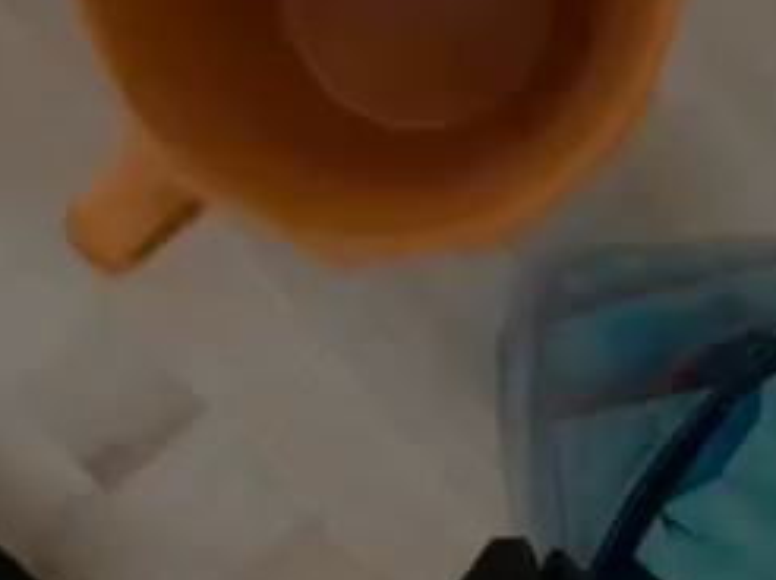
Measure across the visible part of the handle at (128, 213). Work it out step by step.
Physical span ≈ 1.5 cm
Endpoints: (94, 179), (159, 244)
Span in pixels = sqrt((159 - 94)^2 + (244 - 179)^2) = 92 px
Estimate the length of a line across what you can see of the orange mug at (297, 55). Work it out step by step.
Physical span ≈ 8.5 cm
Endpoints: (99, 55), (664, 55)
Span in pixels = 664 - 99 = 565 px
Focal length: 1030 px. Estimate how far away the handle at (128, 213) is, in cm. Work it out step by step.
Depth = focal length * physical span / span in pixels = 1030 * 1.5 / 92 = 16.8 cm
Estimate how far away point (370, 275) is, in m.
0.27
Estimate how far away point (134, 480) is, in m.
0.33
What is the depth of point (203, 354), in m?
0.27
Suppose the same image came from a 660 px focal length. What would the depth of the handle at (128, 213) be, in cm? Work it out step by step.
Depth = focal length * physical span / span in pixels = 660 * 1.5 / 92 = 10.8 cm
